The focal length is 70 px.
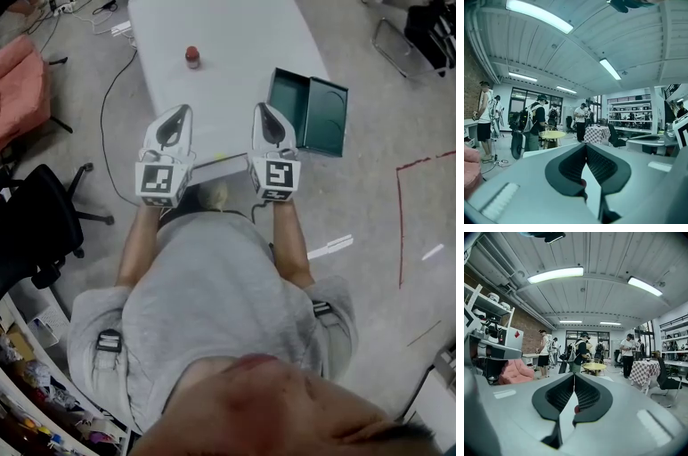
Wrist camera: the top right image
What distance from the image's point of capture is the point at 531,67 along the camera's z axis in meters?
2.358

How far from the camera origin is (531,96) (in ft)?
14.033

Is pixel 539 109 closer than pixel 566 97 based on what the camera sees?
Yes

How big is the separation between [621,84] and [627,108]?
1.347m

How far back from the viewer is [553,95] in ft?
16.311

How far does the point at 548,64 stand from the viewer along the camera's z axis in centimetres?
227.1

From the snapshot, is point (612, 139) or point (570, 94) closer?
point (612, 139)

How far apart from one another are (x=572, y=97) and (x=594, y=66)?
11.675ft

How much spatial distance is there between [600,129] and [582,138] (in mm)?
1473

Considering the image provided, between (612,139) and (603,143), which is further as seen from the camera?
(603,143)

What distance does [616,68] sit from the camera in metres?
2.059

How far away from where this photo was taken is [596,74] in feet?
8.822

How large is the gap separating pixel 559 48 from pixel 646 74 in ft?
11.178

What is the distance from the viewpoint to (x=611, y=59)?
5.581ft

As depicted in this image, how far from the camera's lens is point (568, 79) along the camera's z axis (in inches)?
133.61

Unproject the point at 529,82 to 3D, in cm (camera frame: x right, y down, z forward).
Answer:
(-281.6, -171.4, 378.1)

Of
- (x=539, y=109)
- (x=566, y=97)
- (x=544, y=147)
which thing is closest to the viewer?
(x=539, y=109)

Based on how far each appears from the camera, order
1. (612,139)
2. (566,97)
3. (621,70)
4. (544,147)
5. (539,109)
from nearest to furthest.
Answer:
(539,109), (544,147), (612,139), (621,70), (566,97)

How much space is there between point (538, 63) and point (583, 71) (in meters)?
1.746

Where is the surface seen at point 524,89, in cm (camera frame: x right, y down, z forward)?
(-331.3, -139.0, 395.5)

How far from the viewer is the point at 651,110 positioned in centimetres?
189.2

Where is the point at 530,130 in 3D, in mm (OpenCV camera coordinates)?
(-787, 327, 1134)

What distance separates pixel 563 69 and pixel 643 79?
3611 millimetres
